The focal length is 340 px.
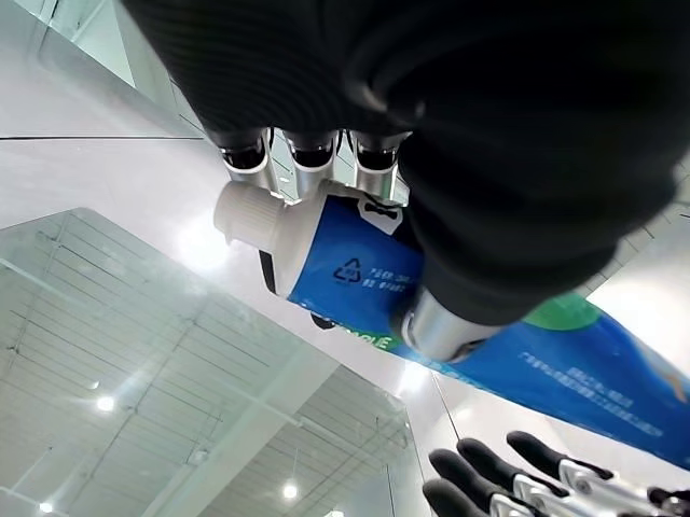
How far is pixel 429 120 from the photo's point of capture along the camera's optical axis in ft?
0.16

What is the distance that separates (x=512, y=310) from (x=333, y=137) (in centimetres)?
8.8

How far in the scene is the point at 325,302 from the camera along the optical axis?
0.12 metres

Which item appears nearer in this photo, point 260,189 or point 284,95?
point 284,95

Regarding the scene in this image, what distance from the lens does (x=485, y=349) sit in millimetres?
172

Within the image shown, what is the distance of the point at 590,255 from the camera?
0.06m

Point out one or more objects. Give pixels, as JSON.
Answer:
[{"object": "white cap", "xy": [246, 211]}]

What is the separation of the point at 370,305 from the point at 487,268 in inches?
2.48

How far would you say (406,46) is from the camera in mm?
44

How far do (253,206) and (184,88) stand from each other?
0.06 metres

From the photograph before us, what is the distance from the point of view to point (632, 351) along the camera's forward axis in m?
0.14

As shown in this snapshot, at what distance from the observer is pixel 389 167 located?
130 mm

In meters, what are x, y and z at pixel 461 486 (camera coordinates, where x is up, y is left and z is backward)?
(-0.104, -0.055, -0.170)

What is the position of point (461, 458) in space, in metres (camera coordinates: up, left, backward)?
(-0.099, -0.061, -0.188)

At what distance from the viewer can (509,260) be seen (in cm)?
6.0

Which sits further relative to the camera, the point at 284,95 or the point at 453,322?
the point at 453,322

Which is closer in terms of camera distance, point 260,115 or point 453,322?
point 260,115
